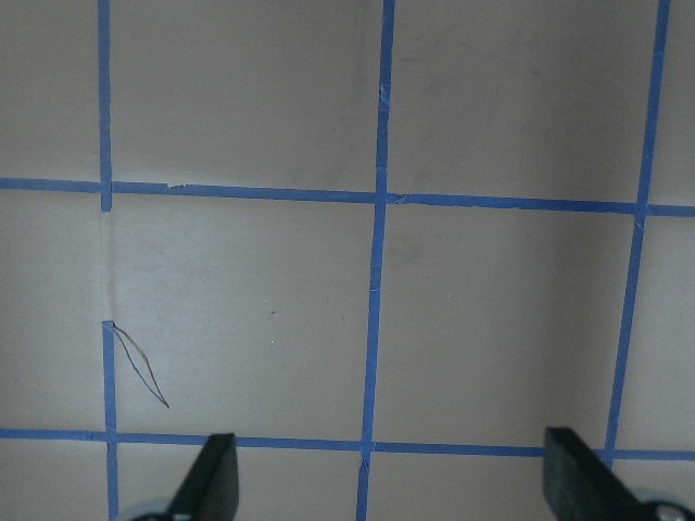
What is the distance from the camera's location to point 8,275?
461mm

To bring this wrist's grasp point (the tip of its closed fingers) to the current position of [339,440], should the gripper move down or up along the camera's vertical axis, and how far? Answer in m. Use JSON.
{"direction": "down", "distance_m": 0.116}

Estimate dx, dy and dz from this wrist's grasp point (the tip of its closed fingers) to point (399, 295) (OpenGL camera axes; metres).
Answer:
(0.034, 0.025, -0.308)

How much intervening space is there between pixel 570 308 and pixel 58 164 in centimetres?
48.3

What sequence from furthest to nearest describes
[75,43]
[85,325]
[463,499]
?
[463,499] > [85,325] > [75,43]

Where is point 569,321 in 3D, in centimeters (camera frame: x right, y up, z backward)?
(20.6, -5.7, -47.3)

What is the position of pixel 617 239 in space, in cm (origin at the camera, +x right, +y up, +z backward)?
(24.5, 1.9, -46.1)

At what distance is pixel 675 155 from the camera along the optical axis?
0.451 metres

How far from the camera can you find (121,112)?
0.441m

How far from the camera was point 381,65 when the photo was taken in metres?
0.437

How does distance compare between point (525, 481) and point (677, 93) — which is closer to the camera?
point (677, 93)

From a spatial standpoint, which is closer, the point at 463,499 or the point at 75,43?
the point at 75,43

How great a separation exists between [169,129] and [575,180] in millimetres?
363

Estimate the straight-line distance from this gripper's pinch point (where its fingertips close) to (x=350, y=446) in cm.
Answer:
35.1

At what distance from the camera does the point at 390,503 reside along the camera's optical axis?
1.636ft

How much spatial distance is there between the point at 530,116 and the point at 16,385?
536 mm

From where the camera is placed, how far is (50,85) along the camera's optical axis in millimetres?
437

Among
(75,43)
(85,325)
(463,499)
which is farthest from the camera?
(463,499)

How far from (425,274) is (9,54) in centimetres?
41.2

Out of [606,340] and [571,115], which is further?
[606,340]

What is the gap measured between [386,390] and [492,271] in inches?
5.90

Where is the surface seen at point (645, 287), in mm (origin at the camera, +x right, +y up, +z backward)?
(275, -25, -469)

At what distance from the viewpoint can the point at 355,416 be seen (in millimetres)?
485

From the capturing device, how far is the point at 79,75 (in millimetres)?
436

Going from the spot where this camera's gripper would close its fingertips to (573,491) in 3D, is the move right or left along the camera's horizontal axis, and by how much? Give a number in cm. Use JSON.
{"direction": "right", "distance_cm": 4.4}

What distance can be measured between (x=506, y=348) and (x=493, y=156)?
0.179 meters

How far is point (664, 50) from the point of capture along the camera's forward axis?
17.20 inches
